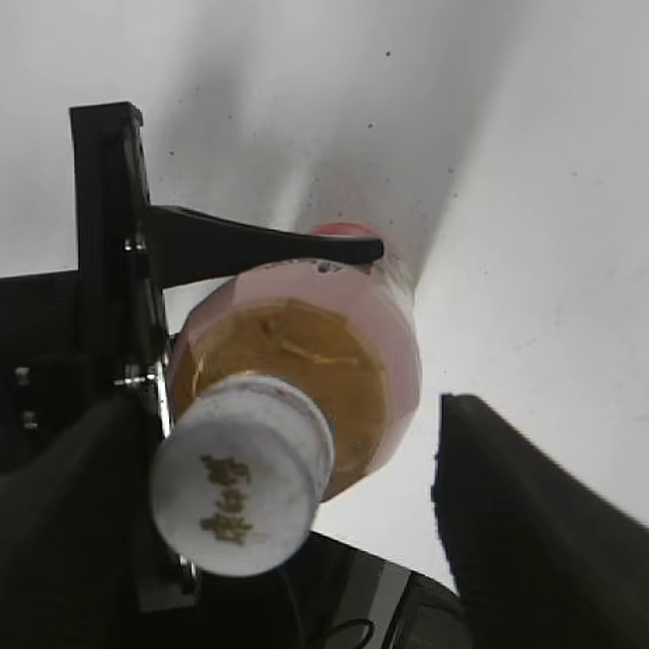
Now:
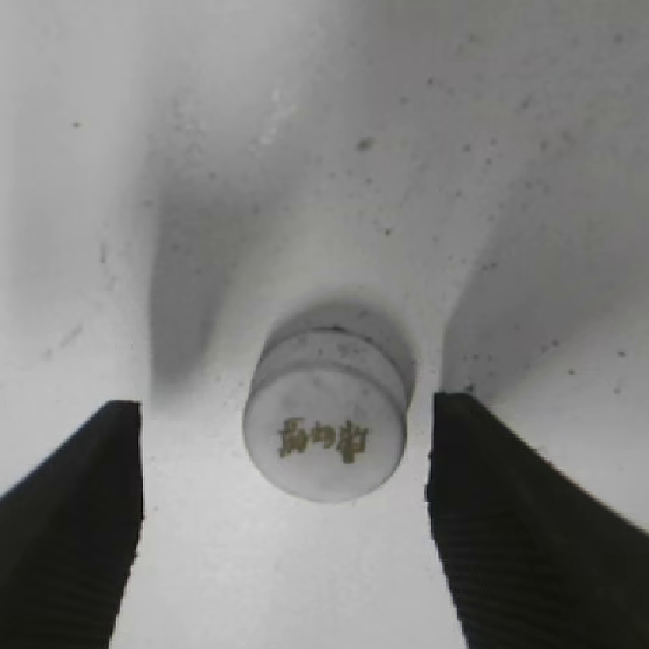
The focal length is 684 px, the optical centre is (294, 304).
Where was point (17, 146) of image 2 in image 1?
[541, 272]
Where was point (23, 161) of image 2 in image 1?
[541, 278]
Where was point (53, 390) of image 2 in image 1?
[510, 370]
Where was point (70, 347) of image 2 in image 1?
[527, 352]
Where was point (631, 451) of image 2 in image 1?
out of view
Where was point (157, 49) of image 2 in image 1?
[610, 250]
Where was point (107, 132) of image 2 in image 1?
[579, 273]
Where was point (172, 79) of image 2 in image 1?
[612, 260]
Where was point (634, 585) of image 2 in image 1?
on the gripper
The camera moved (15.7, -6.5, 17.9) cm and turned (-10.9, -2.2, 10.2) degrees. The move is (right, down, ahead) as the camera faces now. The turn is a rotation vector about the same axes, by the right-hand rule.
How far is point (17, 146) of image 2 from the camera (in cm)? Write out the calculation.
Same point in image 1: (541, 272)
Lens distortion: small
Without the rotation = (541, 272) rotated by (10.9, 2.2, -10.2) degrees = (558, 89)
Disparity in x = 558 - 17 = 541 px
Pixels from centre = 558 - 294 = 264 px
Depth = (focal length * move right - pixels from centre * move ahead) / disparity = (684 * 15.7 - 264 * 17.9) / 541 = (10738.8 - 4725.6) / 541 = 6013.2 / 541 = 11.1 cm
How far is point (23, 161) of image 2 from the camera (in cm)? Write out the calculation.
Same point in image 1: (541, 278)
Lens distortion: small
Without the rotation = (541, 278) rotated by (10.9, 2.2, -10.2) degrees = (559, 96)
Disparity in x = 559 - 23 = 536 px
Pixels from centre = 559 - 294 = 265 px
Depth = (focal length * move right - pixels from centre * move ahead) / disparity = (684 * 15.7 - 265 * 17.9) / 536 = (10738.8 - 4743.5) / 536 = 5995.3 / 536 = 11.2 cm
